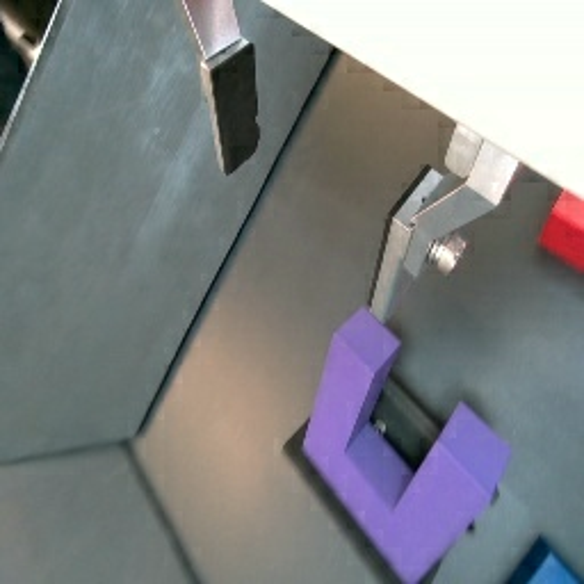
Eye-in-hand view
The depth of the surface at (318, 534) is 292 millimeters.
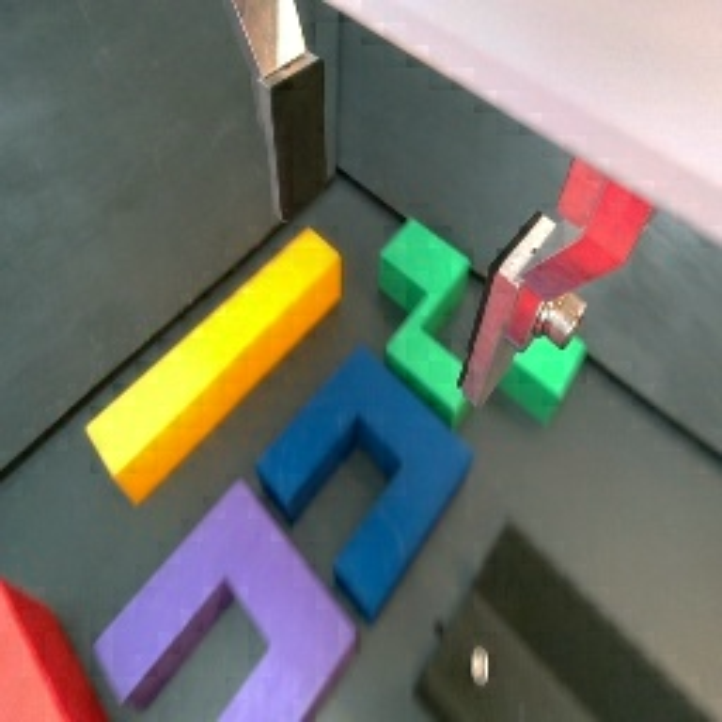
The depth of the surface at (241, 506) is 266 millimeters.
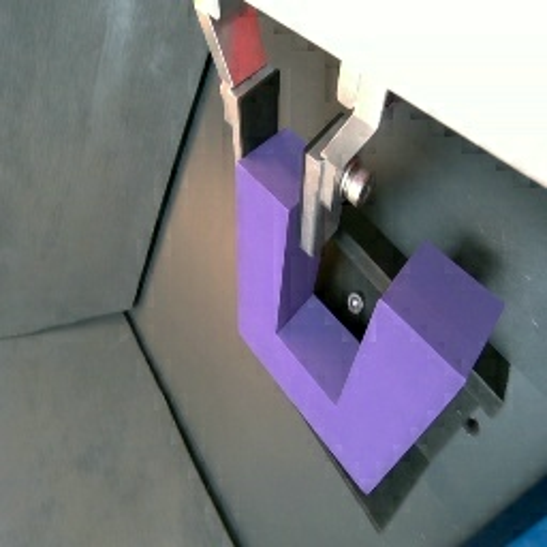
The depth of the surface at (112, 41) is 272 millimeters.
